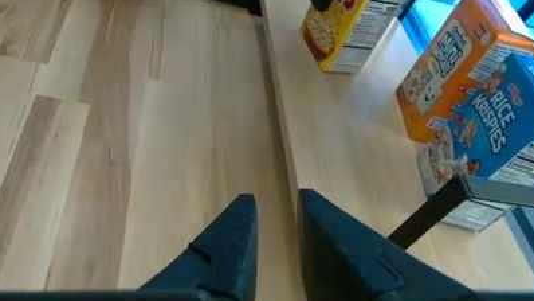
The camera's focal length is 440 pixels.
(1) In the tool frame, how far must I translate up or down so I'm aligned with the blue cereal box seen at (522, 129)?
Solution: 4.3 centimetres down
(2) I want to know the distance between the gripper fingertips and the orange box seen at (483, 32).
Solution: ~31.1 centimetres
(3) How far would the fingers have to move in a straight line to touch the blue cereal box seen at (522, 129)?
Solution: ~25.1 centimetres
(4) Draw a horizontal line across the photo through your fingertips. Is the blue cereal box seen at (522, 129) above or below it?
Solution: above
